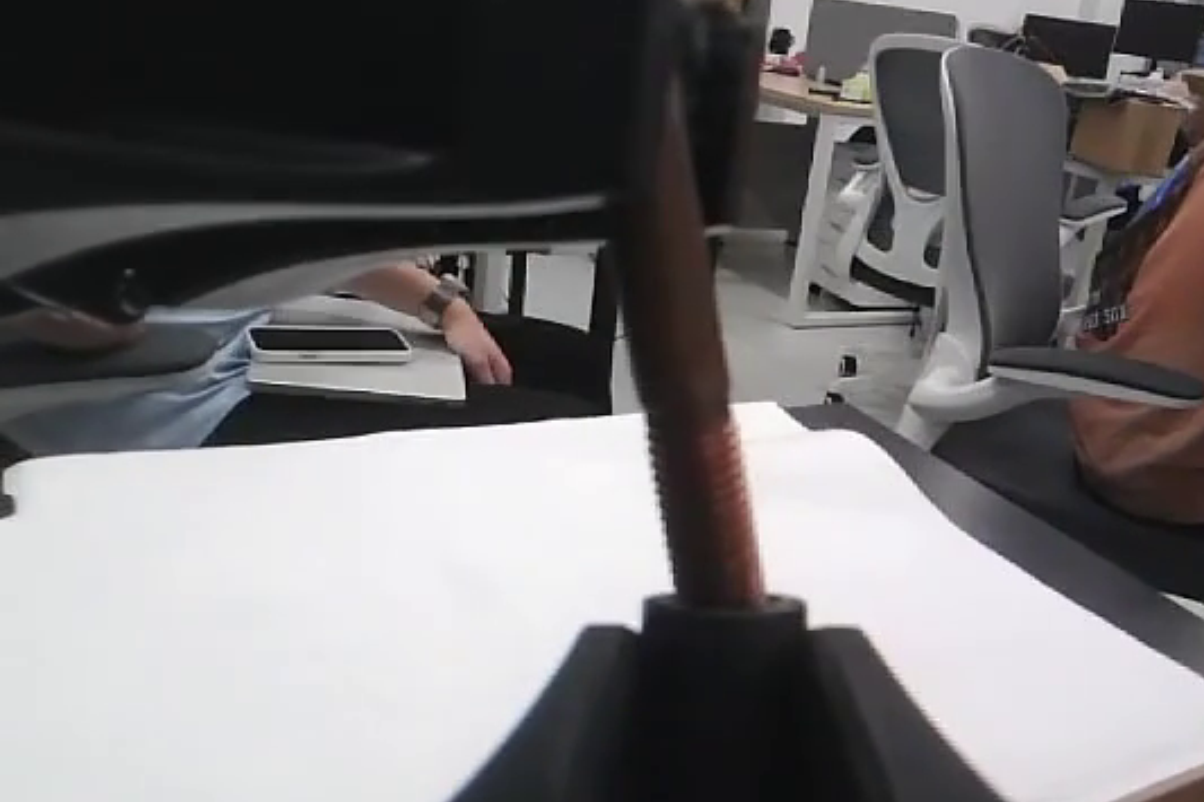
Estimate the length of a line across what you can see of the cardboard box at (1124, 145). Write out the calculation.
Actual size ~ 20.0 cm
Opposite edges: (1118, 173), (1135, 98)
Size in pixels = sqrt((1135 - 1118)**2 + (173 - 98)**2) = 77 px
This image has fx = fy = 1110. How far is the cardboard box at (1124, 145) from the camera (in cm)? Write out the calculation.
Depth = focal length * actual size / size in pixels = 1110 * 20.0 / 77 = 288.3 cm
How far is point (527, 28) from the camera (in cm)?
8.3
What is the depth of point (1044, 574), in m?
0.622
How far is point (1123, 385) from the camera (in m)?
1.291
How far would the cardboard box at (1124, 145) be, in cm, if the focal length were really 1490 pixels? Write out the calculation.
Depth = focal length * actual size / size in pixels = 1490 * 20.0 / 77 = 387.0 cm
